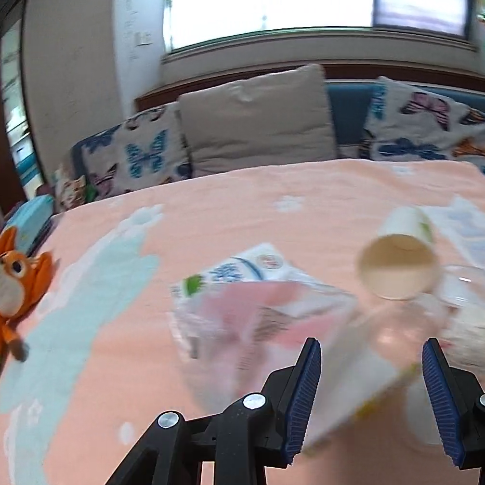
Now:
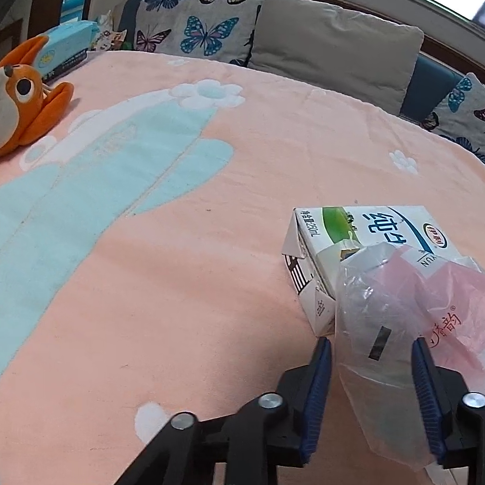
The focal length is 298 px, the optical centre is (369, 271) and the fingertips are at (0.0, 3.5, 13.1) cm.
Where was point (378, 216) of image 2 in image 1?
[222, 267]
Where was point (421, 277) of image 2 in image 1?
[223, 303]
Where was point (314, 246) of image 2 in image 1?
[177, 307]
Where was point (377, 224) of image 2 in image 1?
[221, 273]
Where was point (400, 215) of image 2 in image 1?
[241, 259]
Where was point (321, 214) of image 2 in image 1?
[184, 283]
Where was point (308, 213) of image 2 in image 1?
[176, 286]
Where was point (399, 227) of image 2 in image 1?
[238, 268]
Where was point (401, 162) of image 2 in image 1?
[286, 204]
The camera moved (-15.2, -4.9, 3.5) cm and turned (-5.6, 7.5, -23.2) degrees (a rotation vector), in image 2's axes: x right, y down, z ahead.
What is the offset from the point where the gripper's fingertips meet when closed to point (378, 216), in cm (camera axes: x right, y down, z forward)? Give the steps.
Match in image 1: (222, 267)
Lens distortion: too large to triangulate
Depth ~ 18.7 cm
Right of the camera = (x - centre x) * depth / focal length = (378 - 369) * 18.7 / 298 = 0.6 cm
Down from the camera = (y - centre y) * depth / focal length = (216 - 271) * 18.7 / 298 = -3.5 cm
Offset = (right, down, depth) - fingertips = (0.6, -3.5, 18.7) - (0.0, 3.5, 13.1) = (0.6, -7.0, 5.6) cm
Would the fingertips close on that exact spot? no
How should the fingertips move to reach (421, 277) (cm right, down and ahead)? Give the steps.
Match in image 1: (223, 303)
Lens distortion: too large to triangulate
Depth ~ 13.6 cm
Right of the camera = (x - centre x) * depth / focal length = (421 - 369) * 13.6 / 298 = 2.4 cm
Down from the camera = (y - centre y) * depth / focal length = (277 - 271) * 13.6 / 298 = 0.3 cm
Offset = (right, down, depth) - fingertips = (2.4, 0.3, 13.6) - (0.0, 3.5, 13.1) = (2.4, -3.2, 0.5) cm
Would the fingertips close on that exact spot? no
